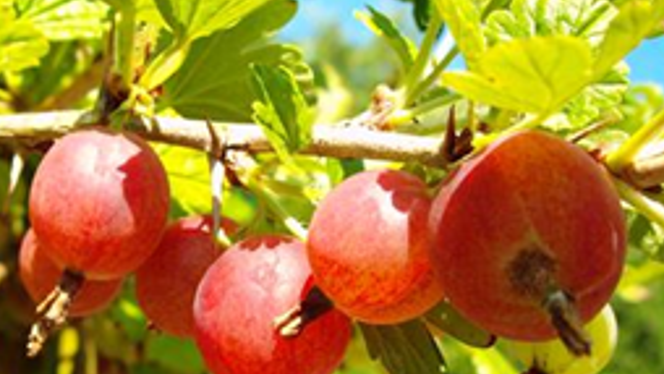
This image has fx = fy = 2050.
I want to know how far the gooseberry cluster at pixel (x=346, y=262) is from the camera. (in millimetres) about 247 millimeters
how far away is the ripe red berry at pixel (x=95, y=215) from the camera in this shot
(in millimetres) about 265 millimeters
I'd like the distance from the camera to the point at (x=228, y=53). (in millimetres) about 293 millimeters
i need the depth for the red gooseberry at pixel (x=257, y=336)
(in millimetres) about 258 millimeters
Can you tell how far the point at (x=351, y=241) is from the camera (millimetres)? about 247 millimeters
